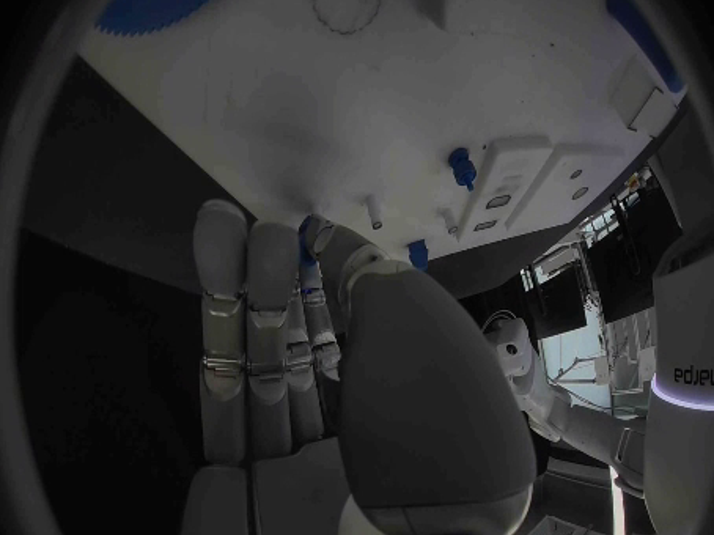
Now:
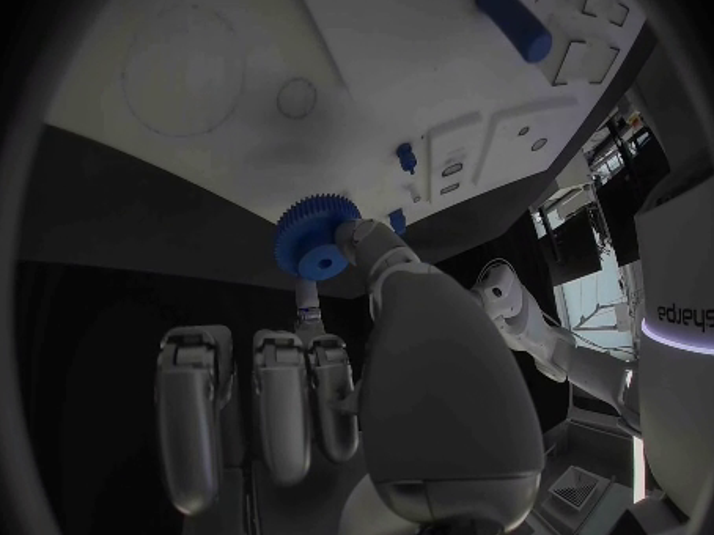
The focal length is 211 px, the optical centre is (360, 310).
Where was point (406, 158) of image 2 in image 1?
[464, 167]
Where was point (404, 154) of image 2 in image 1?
[462, 163]
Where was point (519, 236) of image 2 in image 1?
[507, 289]
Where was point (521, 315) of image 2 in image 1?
[529, 374]
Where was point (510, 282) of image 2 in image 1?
[525, 339]
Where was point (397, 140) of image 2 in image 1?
[456, 140]
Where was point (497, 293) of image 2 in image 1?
[511, 350]
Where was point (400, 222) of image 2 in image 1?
[421, 256]
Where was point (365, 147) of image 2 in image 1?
[418, 135]
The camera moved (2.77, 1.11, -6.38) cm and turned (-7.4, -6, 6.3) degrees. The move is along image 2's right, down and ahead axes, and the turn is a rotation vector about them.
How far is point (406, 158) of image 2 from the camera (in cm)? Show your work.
Match in image 1: (464, 167)
Lens distortion: too large to triangulate
Estimated depth ≈ 15.5 cm
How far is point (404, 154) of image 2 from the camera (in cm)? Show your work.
Match in image 1: (462, 163)
Lens distortion: too large to triangulate
Estimated depth ≈ 15.6 cm
